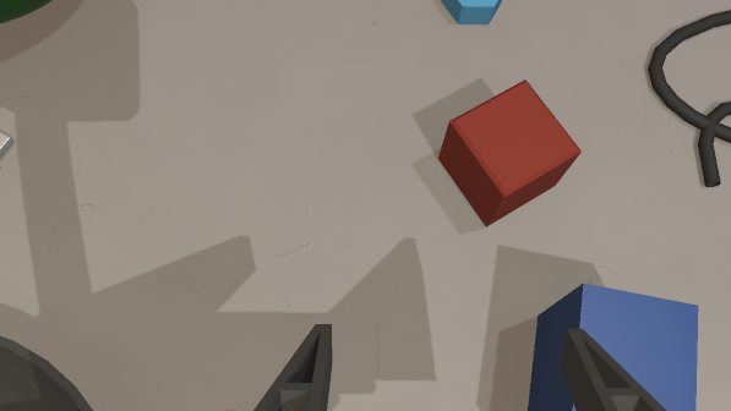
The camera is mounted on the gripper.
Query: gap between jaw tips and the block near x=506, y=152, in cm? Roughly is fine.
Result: 11
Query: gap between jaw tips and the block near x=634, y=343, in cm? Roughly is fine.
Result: 8
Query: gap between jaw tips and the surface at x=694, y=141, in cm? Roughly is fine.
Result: 20
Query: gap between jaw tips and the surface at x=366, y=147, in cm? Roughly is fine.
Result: 14
